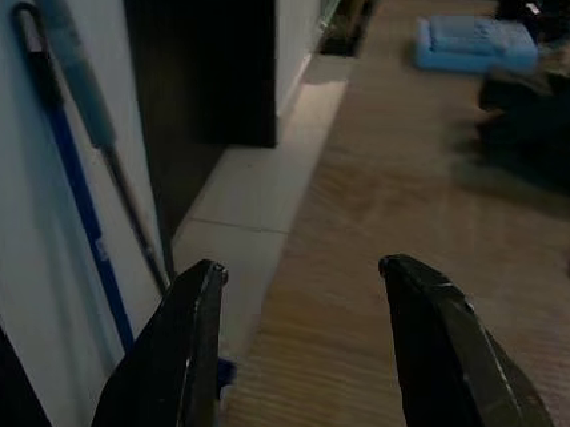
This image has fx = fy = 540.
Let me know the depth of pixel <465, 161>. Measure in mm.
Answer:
308 mm
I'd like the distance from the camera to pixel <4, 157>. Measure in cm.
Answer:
52.7 cm
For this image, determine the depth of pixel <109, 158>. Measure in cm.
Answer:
59.7 cm
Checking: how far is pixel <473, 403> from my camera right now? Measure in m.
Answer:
0.070 m
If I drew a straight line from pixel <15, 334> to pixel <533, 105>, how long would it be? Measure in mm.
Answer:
552 mm
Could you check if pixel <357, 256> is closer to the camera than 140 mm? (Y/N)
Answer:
N
